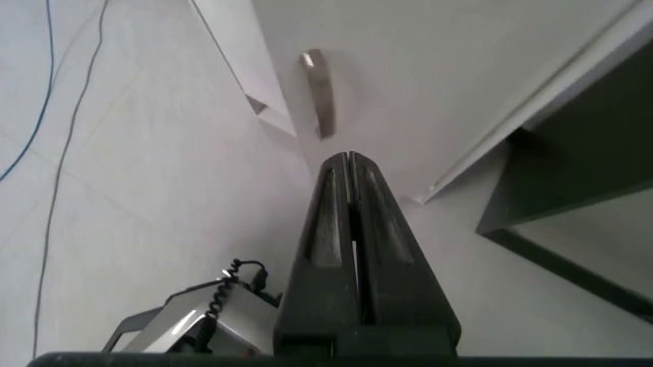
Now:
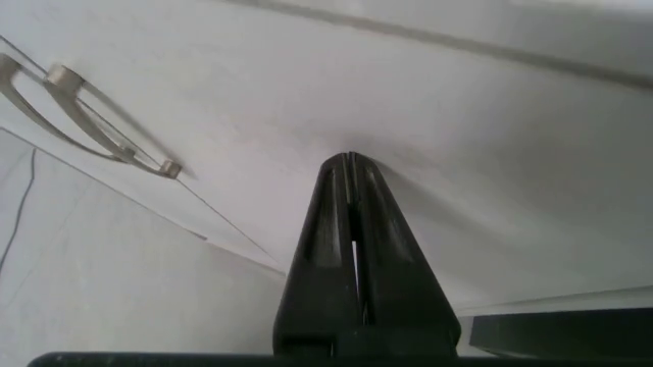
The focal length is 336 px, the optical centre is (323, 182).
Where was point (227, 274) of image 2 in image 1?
[273, 145]
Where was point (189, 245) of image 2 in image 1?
[241, 117]
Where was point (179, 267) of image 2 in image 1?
[231, 134]
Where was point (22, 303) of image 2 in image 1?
[93, 146]
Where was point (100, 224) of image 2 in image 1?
[161, 90]
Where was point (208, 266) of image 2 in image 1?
[257, 136]
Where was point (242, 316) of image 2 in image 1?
[283, 181]
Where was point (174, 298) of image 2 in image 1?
[225, 159]
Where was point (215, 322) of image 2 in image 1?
[259, 183]
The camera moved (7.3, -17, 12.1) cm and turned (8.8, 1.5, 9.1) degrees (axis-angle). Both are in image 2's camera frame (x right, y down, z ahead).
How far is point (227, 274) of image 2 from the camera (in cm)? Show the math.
Match in image 1: (273, 145)
Lens distortion: small
Without the rotation = (273, 145) rotated by (-8.8, -1.5, -9.1) degrees = (263, 206)
Shift in y = 206 − 274 = -68 px
Pixels from centre = 206 − 182 = 24 px
Depth = (focal length × move down − pixels from centre × move ahead) / shift = (336 × (-17) − 24 × 12.1) / (-68) = (-5712 − 290.4) / (-68) = -6002.4 / (-68) = 88.3 cm
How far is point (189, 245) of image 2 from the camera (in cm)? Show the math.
Match in image 1: (241, 117)
Lens distortion: small
Without the rotation = (241, 117) rotated by (-8.8, -1.5, -9.1) degrees = (228, 183)
Shift in y = 183 − 245 = -62 px
Pixels from centre = 183 − 182 = 1 px
Depth = (focal length × move down − pixels from centre × move ahead) / shift = (336 × (-17) − 1 × 12.1) / (-62) = (-5712 − 12.1) / (-62) = -5724.1 / (-62) = 92.3 cm
